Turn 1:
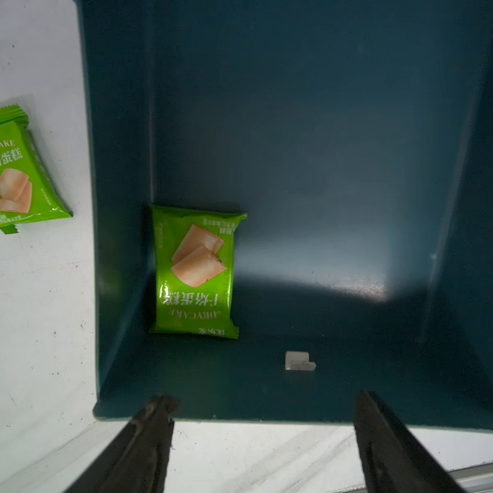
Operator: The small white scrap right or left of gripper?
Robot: Right.
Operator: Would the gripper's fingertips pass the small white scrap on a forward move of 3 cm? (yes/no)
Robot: No.
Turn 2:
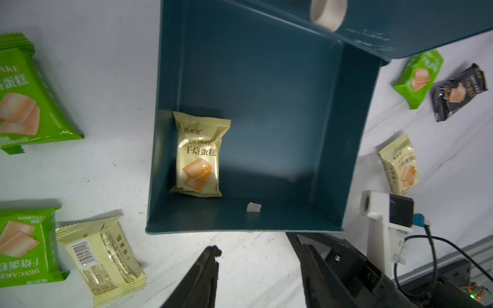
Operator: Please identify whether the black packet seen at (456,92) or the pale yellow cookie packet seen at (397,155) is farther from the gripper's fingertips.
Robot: The black packet.
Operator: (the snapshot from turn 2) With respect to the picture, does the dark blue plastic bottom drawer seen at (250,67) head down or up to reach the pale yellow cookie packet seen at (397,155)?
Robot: Down.
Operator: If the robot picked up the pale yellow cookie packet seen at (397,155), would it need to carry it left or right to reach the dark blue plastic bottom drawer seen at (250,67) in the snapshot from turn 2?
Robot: Left.
